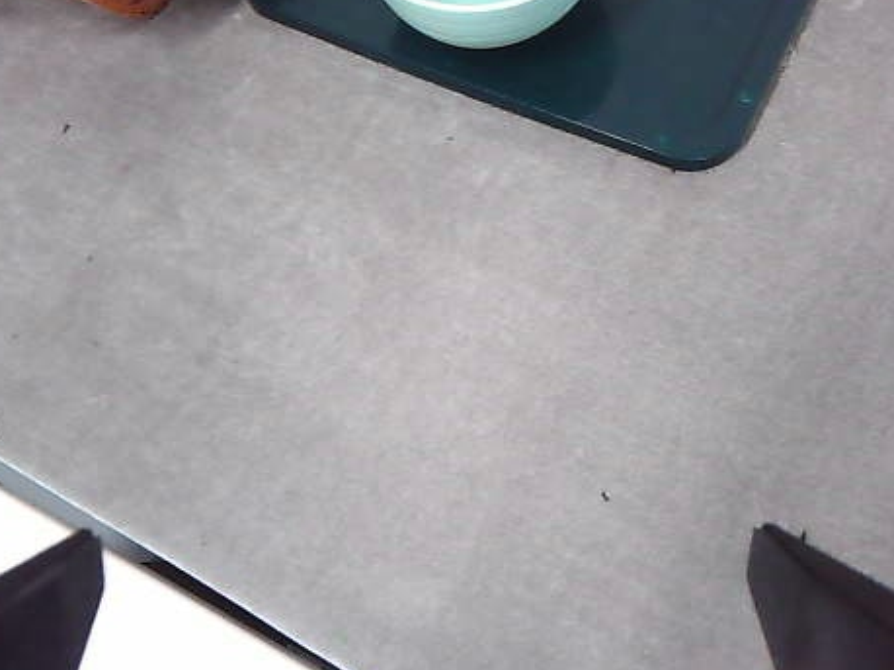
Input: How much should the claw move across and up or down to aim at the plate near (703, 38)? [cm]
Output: right 12.8, up 5.7
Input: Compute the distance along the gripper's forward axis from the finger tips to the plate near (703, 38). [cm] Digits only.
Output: 32.7
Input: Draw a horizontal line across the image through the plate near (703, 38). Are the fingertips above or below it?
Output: below
